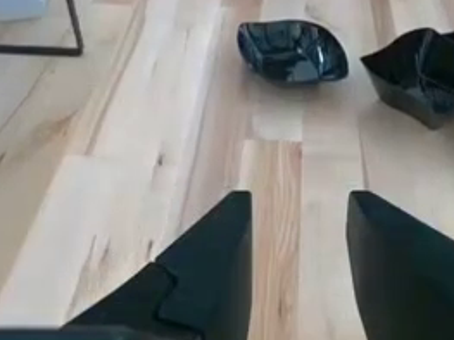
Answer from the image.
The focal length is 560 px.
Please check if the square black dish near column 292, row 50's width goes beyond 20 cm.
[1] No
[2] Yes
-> [1]
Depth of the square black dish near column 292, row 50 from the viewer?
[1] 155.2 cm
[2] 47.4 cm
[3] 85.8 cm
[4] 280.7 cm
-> [2]
